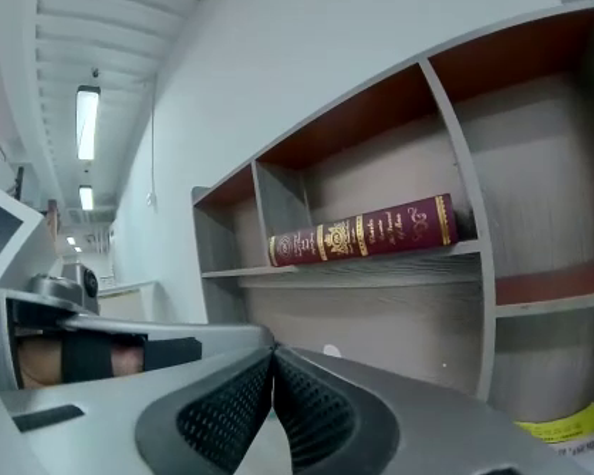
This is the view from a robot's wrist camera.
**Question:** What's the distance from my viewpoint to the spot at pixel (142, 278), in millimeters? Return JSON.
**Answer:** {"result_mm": 1712}

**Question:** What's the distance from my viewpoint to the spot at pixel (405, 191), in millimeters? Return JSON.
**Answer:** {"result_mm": 337}

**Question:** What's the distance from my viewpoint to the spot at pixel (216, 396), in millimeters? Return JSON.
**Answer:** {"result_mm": 61}

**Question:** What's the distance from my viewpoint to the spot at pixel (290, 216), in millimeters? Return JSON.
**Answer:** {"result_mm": 424}

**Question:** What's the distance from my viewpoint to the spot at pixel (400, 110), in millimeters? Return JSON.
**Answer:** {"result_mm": 285}

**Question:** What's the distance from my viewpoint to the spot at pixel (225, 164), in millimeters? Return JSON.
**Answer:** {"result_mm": 697}

